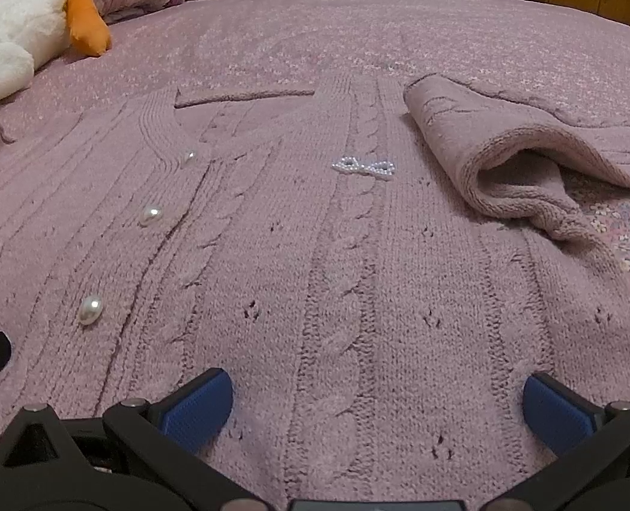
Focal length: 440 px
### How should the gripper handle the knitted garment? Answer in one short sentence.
Grip the knit gently and avoid pulling on it so the yarn doesn't snag or stretch.

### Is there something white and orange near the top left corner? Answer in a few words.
Yes, it's partly in view.

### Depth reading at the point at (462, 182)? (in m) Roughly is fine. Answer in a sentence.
The point at (462, 182) sits about 0.21 metres away.

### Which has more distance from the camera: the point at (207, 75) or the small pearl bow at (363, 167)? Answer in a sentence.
The point at (207, 75) lies farther out.

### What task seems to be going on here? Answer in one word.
Folding

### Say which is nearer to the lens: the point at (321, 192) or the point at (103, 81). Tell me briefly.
The point at (321, 192), it seems.

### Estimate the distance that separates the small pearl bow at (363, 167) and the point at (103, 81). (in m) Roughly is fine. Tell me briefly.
Just about 0.45 metres.

